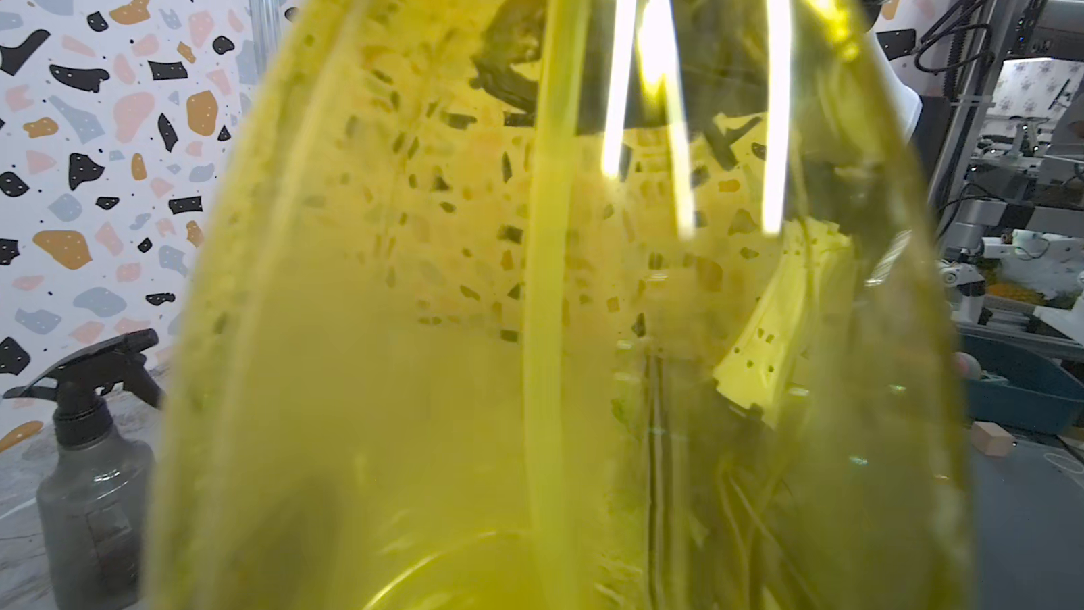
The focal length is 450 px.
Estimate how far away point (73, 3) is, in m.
0.534
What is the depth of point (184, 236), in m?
0.705
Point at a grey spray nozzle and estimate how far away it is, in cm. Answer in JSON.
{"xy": [109, 362], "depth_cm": 33.5}
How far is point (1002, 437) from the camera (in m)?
0.593
